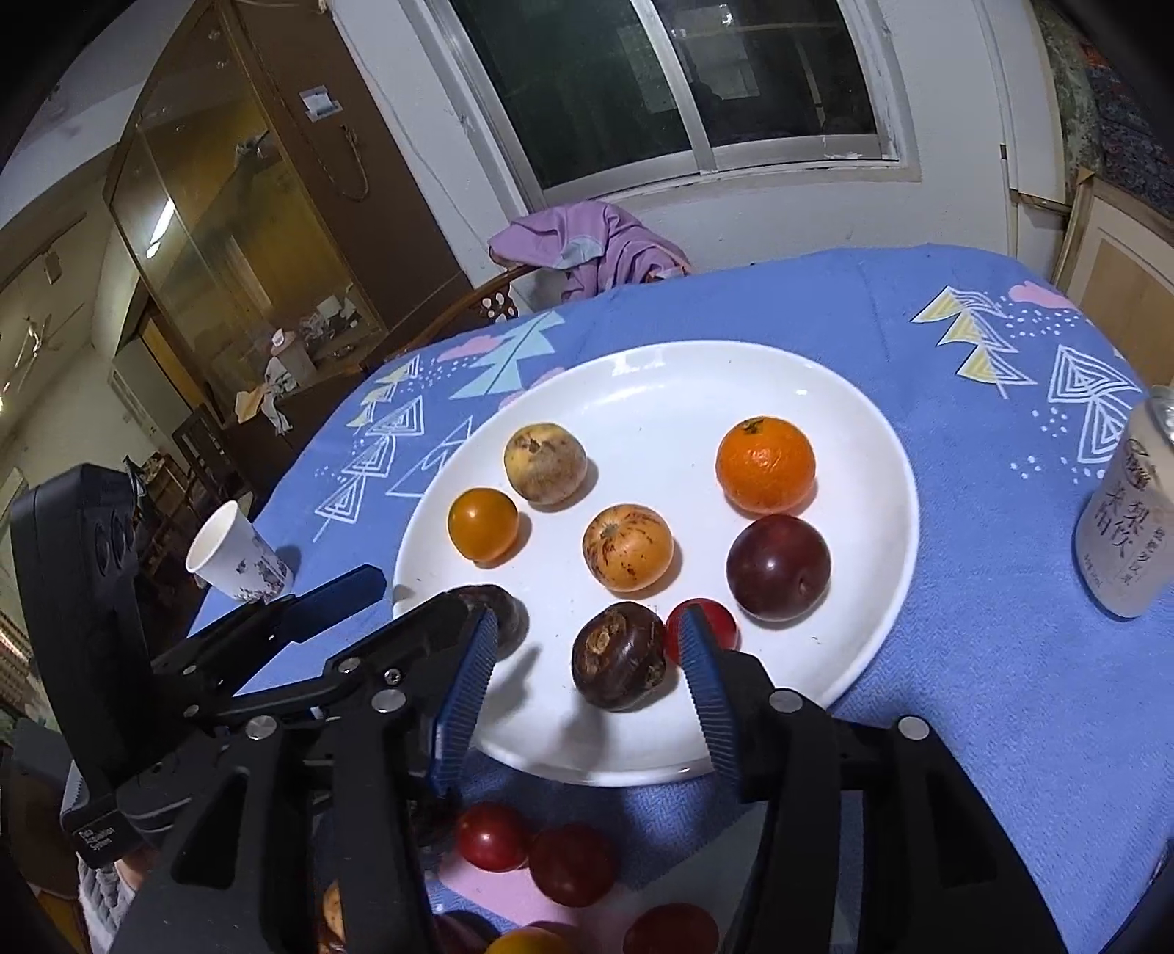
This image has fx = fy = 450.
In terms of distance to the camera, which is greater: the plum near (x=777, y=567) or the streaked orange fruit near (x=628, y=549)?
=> The streaked orange fruit.
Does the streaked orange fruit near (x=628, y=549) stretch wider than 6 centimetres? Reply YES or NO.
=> NO.
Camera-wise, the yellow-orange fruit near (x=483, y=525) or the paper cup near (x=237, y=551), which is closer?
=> The yellow-orange fruit.
